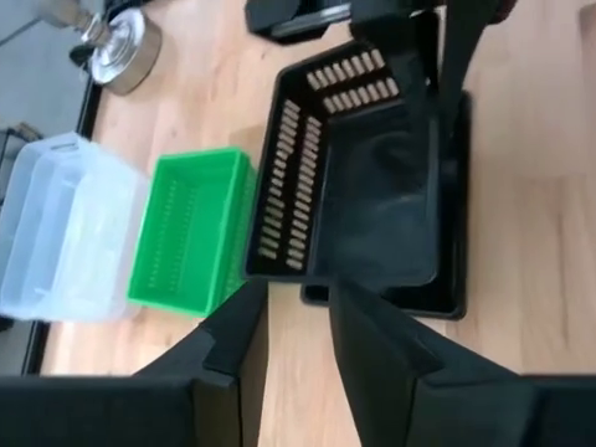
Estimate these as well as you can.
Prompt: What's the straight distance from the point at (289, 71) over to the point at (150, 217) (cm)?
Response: 19.9 cm

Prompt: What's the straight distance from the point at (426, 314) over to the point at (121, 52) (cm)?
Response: 56.5 cm

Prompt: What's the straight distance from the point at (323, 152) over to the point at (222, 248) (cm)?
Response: 12.7 cm

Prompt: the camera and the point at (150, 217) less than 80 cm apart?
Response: yes

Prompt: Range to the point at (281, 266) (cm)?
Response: 32.6 cm

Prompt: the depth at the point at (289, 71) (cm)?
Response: 32.6 cm

